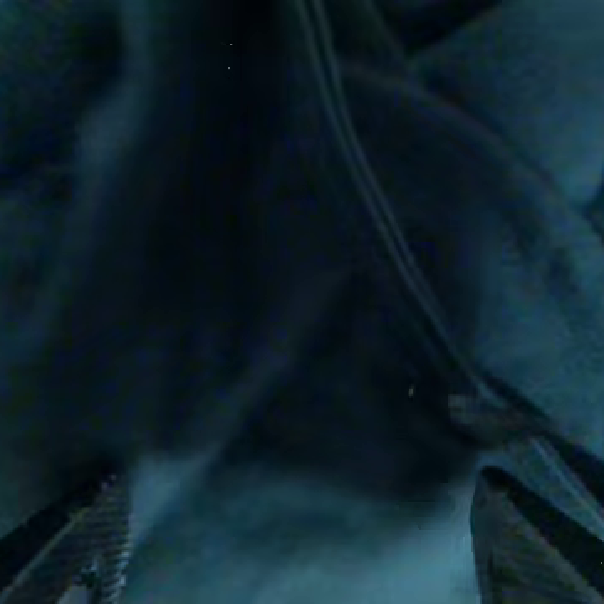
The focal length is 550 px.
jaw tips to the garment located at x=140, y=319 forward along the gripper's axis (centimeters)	3.9
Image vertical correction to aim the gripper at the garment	up
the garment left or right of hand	left
